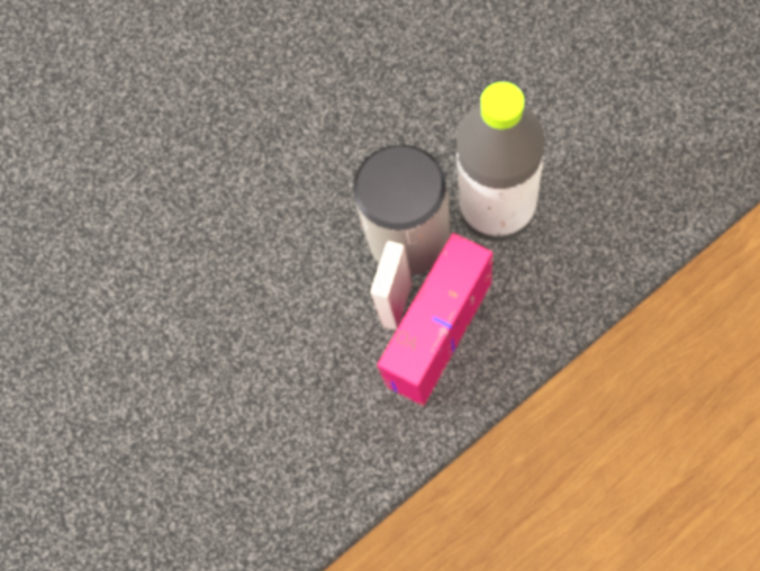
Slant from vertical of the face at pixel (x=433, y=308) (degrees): 90
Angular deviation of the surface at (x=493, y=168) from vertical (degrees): 31
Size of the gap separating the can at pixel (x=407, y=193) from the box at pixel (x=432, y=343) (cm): 1.2
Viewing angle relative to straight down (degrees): 21
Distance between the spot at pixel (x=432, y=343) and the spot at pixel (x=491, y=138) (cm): 16.2
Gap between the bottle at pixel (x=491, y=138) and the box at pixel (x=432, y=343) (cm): 3.4
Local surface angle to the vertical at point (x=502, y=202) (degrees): 0
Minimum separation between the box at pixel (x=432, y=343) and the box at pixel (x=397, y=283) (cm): 1.7
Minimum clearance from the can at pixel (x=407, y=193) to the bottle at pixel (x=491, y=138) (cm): 1.4
